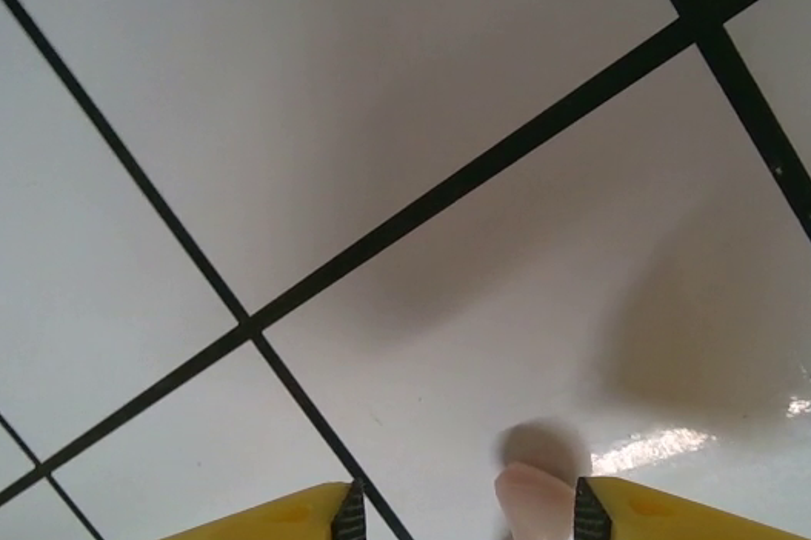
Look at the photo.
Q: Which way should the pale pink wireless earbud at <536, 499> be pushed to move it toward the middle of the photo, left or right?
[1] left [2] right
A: 1
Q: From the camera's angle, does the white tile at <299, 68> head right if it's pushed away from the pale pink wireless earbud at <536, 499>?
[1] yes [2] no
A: 2
